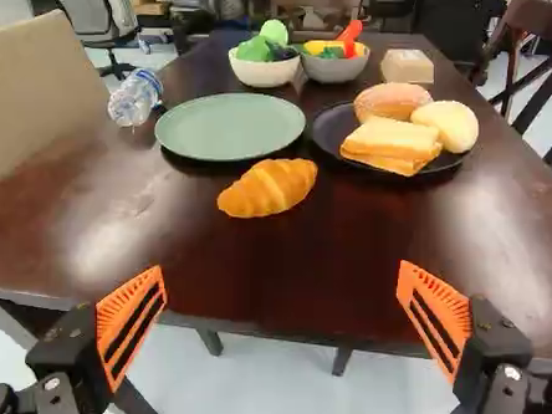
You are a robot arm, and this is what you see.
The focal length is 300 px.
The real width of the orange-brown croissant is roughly 0.06 meters.
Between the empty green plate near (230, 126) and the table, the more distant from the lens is the empty green plate.
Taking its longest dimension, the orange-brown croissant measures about 0.12 meters.
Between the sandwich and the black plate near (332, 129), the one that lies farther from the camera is the black plate.
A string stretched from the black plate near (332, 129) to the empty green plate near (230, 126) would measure 0.18 meters.
